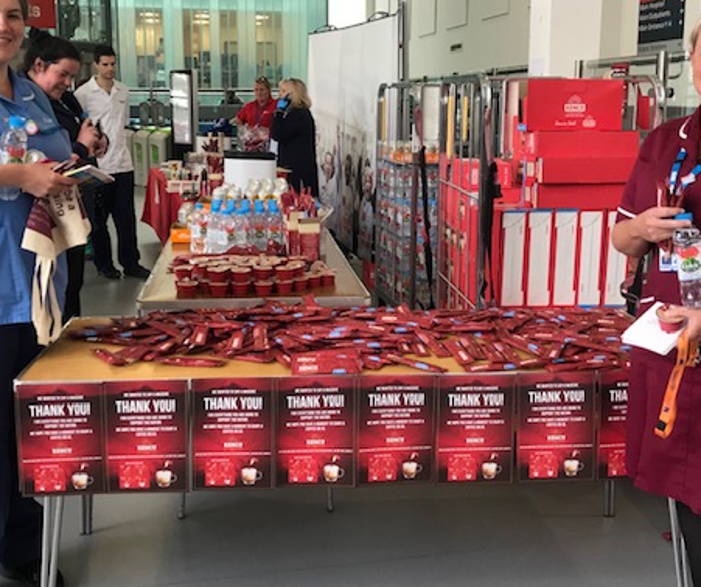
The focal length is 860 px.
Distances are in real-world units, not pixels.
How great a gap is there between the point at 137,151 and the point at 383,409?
533 inches

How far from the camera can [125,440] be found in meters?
2.29

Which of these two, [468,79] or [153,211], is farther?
[153,211]

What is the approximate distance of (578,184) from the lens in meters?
3.53

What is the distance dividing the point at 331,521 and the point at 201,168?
13.2 feet

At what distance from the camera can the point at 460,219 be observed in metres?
4.12

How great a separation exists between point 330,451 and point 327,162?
7764 mm

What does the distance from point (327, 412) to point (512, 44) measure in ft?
26.3

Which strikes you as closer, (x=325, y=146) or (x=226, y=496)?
(x=226, y=496)

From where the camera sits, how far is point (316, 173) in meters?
8.82

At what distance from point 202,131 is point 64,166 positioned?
13.7 m

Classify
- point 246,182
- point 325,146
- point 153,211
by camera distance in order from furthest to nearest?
1. point 325,146
2. point 153,211
3. point 246,182

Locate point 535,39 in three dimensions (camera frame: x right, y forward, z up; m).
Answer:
(1.28, 5.84, 1.75)

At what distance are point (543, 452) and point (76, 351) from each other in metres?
1.35

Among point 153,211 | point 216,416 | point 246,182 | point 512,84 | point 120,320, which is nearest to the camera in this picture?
point 216,416

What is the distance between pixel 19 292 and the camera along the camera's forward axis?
232 centimetres

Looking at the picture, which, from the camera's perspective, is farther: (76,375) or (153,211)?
(153,211)

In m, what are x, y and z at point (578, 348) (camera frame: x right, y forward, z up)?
(0.67, 2.51, -0.16)

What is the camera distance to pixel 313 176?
28.6 ft

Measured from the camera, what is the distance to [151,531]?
3.03 meters

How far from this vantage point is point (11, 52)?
7.57 ft

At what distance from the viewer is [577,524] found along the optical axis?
3.05 m

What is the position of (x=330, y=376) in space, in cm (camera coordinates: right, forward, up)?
(-5, 228, -22)
